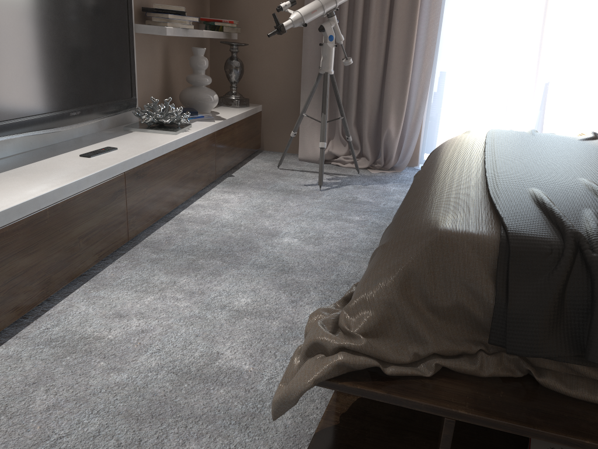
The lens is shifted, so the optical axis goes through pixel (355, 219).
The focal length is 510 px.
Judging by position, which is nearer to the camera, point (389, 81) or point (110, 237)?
point (110, 237)

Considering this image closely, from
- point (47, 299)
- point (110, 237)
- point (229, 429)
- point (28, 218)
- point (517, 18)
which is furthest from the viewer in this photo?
point (517, 18)

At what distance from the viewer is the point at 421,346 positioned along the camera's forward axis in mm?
1151

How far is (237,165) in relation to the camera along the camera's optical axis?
12.7 ft

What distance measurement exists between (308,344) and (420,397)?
10.8 inches

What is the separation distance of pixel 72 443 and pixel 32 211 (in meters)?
0.80

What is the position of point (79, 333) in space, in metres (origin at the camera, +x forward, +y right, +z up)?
(1.63, -0.88, -0.36)

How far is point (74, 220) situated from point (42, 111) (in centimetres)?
51

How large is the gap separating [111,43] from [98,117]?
1.21 ft

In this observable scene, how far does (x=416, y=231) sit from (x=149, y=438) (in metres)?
0.82

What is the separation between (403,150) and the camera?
418 cm

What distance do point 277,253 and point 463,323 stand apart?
4.41 feet

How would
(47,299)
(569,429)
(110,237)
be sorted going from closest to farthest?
(569,429)
(47,299)
(110,237)

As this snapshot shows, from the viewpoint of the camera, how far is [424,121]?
13.9 feet

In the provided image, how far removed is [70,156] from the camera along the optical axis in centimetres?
216

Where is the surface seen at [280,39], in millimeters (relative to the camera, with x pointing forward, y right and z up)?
(4160, -605, 1456)

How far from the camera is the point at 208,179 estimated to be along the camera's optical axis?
3239mm

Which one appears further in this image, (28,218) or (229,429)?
(28,218)

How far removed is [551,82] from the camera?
160 inches

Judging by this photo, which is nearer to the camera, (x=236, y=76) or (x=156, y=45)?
(x=156, y=45)

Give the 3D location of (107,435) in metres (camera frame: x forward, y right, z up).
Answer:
(1.24, -0.60, -0.52)

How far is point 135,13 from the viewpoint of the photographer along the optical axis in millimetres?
3001

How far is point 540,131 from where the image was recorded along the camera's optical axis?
13.5 ft
